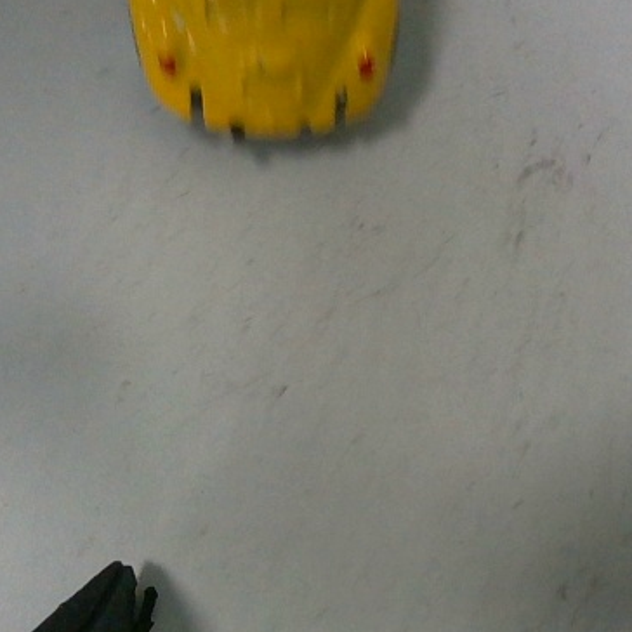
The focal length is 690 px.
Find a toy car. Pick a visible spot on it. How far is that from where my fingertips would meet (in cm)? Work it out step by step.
Where the fingertips would meet: pixel (384, 573), depth ≈ 10.0 cm
Toy car: pixel (264, 65), depth ≈ 11.0 cm
Forward = object depth - fingertip depth = 11.0 - 10.0 = 1.0 cm
Right of the fingertips ≈ -1.8 cm
Down from the fingertips ≈ -7.9 cm
Total distance = √(forward² + right² + down²) = √(1.0² + (-1.8)² + (-7.9)²) = 8.2 cm
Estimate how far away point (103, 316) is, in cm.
11.2
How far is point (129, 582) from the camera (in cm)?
9.7
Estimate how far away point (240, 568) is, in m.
0.106
